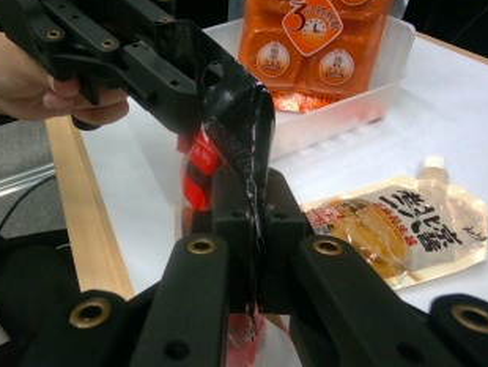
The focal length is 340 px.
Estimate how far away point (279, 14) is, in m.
0.356
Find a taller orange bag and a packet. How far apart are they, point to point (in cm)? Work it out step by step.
Taller orange bag: at (312, 37), depth: about 35.6 cm
Packet: at (413, 221), depth: about 26.1 cm
Offset across the image: about 18.8 cm
Depth offset = 35.6 - 26.1 = 9.5 cm
Total distance = sqrt(offset across the image^2 + depth offset^2) = sqrt(18.8^2 + 9.5^2) = 21.1 cm
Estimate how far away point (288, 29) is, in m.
0.359
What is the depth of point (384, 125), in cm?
36.9
